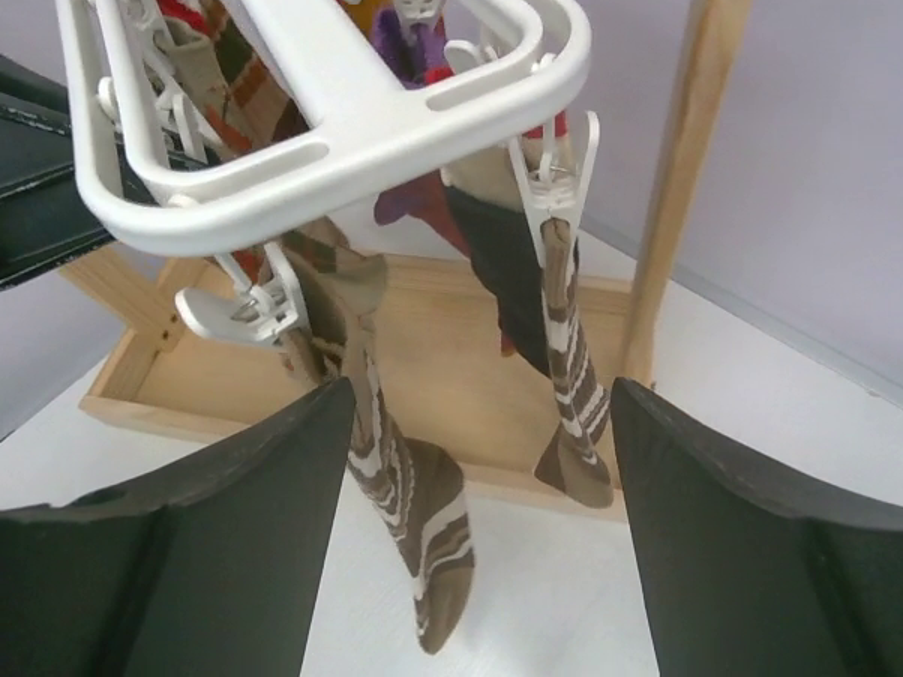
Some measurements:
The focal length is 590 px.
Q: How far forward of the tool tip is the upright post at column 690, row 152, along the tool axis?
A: 6 inches
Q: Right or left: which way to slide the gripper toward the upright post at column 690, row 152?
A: right
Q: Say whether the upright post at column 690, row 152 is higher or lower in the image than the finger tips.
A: higher
